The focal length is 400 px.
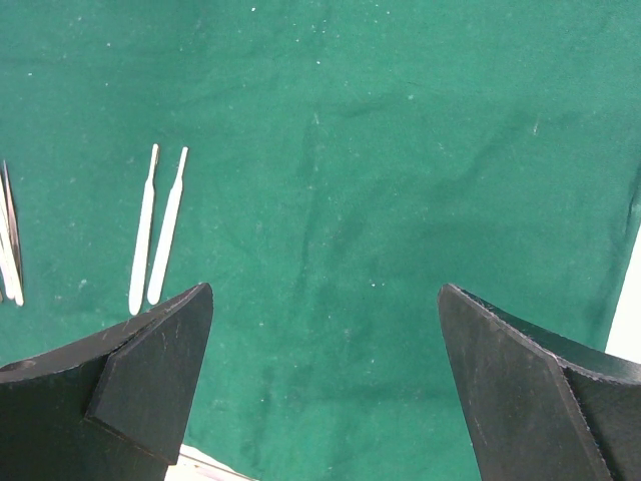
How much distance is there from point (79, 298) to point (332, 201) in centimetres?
24.2

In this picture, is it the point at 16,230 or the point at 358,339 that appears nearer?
the point at 358,339

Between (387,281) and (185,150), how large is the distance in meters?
0.172

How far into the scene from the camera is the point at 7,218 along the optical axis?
35.1cm

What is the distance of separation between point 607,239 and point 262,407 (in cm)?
24.6

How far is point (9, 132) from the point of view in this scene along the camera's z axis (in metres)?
0.338

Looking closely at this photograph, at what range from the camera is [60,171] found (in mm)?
326

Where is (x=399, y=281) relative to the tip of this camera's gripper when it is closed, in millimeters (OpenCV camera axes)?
(46, 4, 98)

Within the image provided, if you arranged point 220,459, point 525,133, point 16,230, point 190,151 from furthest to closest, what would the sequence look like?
1. point 16,230
2. point 220,459
3. point 190,151
4. point 525,133

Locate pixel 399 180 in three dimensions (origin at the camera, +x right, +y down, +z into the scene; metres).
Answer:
(0.043, -0.040, 0.241)

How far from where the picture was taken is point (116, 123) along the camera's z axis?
11.90 inches

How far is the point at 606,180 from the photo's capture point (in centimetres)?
20.6

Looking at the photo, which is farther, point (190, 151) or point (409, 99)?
point (190, 151)

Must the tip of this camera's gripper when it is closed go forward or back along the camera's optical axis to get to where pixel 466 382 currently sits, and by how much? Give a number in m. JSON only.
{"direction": "back", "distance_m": 0.028}

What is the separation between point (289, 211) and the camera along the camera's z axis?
0.266 m

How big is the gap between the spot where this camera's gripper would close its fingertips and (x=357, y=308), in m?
0.113

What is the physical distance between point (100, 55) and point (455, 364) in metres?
0.333

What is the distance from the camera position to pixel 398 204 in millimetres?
243

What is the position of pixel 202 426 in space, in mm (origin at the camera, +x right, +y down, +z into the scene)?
(-99, 142, 309)

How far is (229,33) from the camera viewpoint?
0.867 feet

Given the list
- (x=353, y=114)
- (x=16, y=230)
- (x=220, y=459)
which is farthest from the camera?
(x=16, y=230)

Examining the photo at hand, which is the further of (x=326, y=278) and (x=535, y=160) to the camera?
(x=326, y=278)

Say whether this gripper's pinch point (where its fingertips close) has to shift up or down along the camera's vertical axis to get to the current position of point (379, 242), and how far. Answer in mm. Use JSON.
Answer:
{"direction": "up", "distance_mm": 21}

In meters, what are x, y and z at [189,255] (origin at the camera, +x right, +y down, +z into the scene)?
(-0.104, 0.006, 0.296)

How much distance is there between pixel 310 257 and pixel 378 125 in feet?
0.309

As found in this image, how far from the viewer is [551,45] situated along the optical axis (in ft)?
0.679
